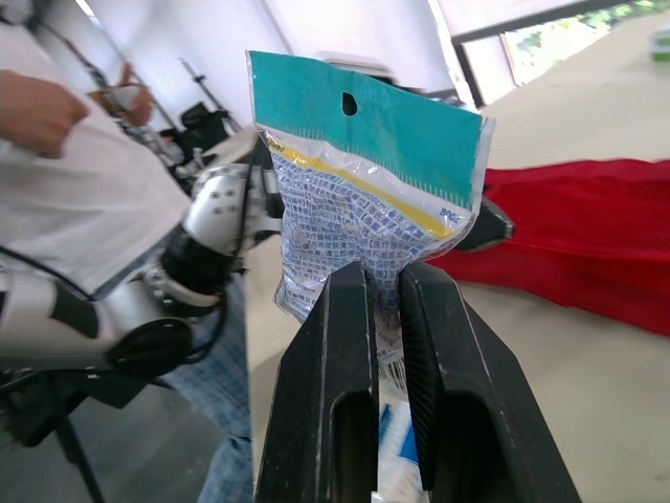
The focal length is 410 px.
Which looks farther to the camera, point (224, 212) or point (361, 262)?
point (224, 212)

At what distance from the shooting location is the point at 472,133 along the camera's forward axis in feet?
0.263

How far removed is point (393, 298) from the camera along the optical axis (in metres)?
0.093

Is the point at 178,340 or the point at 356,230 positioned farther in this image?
the point at 178,340

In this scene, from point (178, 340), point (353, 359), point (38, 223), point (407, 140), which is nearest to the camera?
point (353, 359)

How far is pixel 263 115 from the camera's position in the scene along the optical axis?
4.34 inches

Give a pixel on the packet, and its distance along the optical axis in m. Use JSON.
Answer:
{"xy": [366, 178], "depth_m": 0.096}

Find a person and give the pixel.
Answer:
[63, 189]

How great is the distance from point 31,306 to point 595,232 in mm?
400

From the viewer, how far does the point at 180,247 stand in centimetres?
32.9

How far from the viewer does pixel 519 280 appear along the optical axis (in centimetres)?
29.1

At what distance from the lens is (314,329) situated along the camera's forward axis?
7.0 centimetres

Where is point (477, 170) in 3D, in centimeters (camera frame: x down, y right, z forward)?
(-1.7, 2.8, 8.2)

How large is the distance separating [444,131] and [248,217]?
245 millimetres

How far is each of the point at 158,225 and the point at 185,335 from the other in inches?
18.45

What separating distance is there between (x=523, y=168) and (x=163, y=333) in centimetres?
37.4

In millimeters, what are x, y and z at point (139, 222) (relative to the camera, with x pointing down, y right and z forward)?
(-55, -353, 724)

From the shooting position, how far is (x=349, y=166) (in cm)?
9.9

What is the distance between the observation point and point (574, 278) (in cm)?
26.5
